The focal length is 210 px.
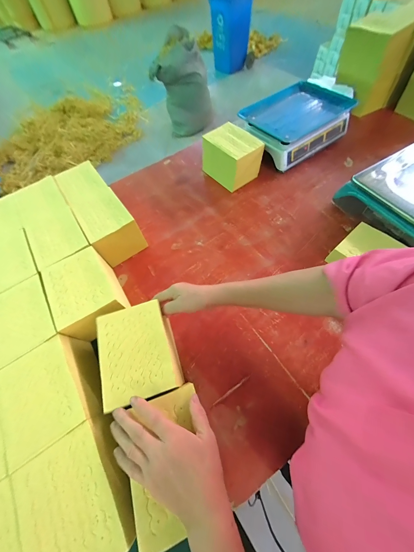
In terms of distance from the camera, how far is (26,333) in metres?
0.398

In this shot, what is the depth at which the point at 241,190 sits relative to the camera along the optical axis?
69.0 cm

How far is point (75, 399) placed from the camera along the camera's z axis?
1.130ft

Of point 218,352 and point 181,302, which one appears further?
point 218,352

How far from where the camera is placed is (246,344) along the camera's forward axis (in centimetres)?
47.2

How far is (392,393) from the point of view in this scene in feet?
0.611

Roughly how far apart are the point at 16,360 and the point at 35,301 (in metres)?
0.111

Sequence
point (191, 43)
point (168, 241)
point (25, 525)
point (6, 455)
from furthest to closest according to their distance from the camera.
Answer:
point (191, 43) → point (168, 241) → point (6, 455) → point (25, 525)

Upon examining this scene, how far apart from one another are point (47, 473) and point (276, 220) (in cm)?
69.8

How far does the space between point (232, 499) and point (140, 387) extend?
244mm

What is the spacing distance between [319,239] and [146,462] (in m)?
0.607

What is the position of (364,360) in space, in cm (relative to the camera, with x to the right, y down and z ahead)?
(18.0, 9.6, 24.1)

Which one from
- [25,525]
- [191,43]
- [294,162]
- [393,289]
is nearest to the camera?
[393,289]

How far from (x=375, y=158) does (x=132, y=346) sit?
1.026 m

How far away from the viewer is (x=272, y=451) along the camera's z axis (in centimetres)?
37.9

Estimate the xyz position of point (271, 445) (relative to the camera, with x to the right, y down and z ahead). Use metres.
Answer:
(0.117, 0.307, 0.384)

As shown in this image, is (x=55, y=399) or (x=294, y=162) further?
(x=294, y=162)

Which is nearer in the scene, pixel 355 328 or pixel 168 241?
pixel 355 328

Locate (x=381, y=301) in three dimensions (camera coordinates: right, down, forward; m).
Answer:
(0.213, 0.031, 0.259)

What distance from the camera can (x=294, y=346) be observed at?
1.510 ft

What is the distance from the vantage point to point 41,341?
388 millimetres

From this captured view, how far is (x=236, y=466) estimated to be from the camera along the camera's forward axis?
37.4 centimetres

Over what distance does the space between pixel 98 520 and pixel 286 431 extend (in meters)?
0.313
